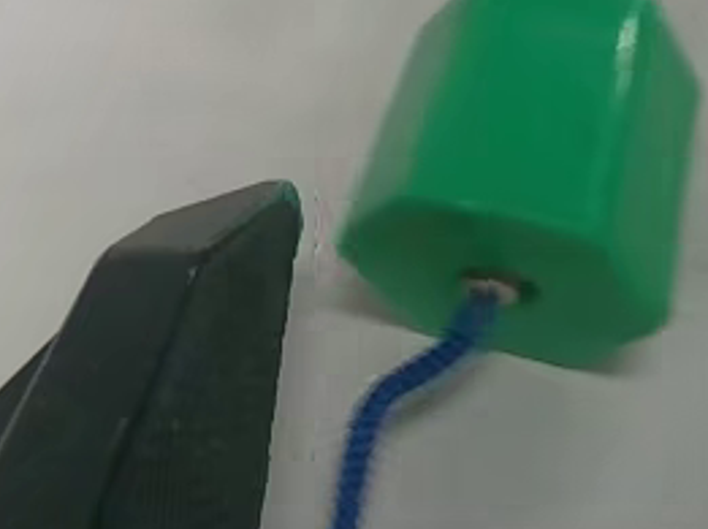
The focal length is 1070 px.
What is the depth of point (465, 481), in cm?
10.1
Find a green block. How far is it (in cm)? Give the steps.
Pixel: (533, 147)
Edge pixels: (382, 121), (681, 199)
Size in the image = √((681 - 382)² + (199 - 121)²) = 309 px
Real size ≈ 2.9 cm
Depth = focal length × real size / size in the image = 1070 × 2.9 / 309 = 10.0 cm
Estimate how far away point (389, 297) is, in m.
0.103
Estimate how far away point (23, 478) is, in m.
0.059
